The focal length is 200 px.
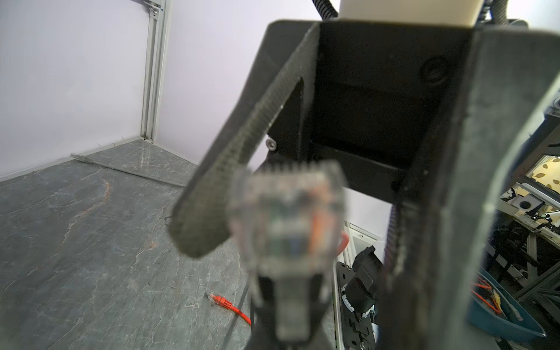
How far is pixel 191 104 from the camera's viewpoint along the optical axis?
2.234ft

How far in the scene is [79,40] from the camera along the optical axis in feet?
1.442

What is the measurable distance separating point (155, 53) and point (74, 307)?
2.070 feet

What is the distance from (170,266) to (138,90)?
55.3 centimetres

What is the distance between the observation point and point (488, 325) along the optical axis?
542 mm

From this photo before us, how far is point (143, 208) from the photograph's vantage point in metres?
0.454

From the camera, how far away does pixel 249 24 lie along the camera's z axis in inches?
22.44

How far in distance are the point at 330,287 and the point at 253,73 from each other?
0.520 meters

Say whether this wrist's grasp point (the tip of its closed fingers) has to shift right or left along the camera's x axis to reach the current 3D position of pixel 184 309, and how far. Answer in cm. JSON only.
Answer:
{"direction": "left", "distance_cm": 16.5}

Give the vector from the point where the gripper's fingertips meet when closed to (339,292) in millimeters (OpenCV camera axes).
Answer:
(134, 219, 378)

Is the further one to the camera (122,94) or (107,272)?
(122,94)

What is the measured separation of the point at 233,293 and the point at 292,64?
1.357 ft

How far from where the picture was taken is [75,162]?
0.483 meters

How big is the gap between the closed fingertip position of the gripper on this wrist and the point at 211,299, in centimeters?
33.4

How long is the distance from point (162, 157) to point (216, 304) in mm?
473

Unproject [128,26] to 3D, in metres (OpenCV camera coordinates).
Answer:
(-0.417, -0.366, 0.528)

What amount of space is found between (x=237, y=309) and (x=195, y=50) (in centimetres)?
67.1

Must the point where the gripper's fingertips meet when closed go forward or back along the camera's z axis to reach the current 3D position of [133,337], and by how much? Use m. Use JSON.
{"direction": "forward", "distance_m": 0.183}

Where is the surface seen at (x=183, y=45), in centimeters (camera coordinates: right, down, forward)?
(-31.4, -37.1, 61.5)

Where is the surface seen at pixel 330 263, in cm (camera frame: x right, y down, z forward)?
(1.4, 2.6, 6.0)

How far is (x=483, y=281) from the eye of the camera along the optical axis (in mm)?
685

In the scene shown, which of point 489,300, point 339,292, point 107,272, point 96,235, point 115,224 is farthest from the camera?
point 489,300

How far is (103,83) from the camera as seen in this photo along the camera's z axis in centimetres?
52.6

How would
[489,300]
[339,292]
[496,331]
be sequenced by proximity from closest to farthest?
[339,292] → [496,331] → [489,300]

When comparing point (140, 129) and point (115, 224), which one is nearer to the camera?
point (115, 224)

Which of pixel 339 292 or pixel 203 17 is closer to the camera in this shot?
pixel 339 292

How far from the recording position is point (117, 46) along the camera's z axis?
1.712 feet
